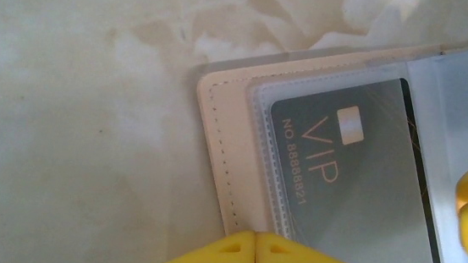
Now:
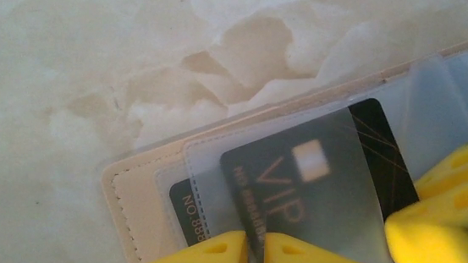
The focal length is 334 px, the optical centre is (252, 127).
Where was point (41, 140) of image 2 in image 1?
[105, 64]
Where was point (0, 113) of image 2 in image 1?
[60, 28]
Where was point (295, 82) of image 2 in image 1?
[349, 37]
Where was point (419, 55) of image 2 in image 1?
[451, 27]
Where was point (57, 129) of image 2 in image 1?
[122, 54]
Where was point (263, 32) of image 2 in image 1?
out of view
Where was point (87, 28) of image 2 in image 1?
out of view
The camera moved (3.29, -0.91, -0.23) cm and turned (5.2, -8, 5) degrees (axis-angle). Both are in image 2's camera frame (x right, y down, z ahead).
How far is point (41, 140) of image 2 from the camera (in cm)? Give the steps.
Same point in image 1: (105, 64)
Lens distortion: small
Corrected for the turn = (105, 64) rotated by (-5.2, 8, -5) degrees = (156, 108)
Shift in x = 156 - 41 = 115 px
Pixels from centre = 156 - 252 = -96 px
Depth = (focal length × move right - pixels from centre × move ahead) / shift = (334 × 3.29 - (-96) × (-0.23)) / 115 = (1098.86 - 22.08) / 115 = 1076.78 / 115 = 9.4 cm
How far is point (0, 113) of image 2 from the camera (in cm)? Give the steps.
Same point in image 1: (60, 28)
Lens distortion: small
Corrected for the turn = (60, 28) rotated by (-5.2, 8, -5) degrees = (115, 79)
Shift in x = 115 - 0 = 115 px
Pixels from centre = 115 - 252 = -137 px
Depth = (focal length × move right - pixels from centre × move ahead) / shift = (334 × 3.29 - (-137) × (-0.23)) / 115 = (1098.86 - 31.51) / 115 = 1067.35 / 115 = 9.3 cm
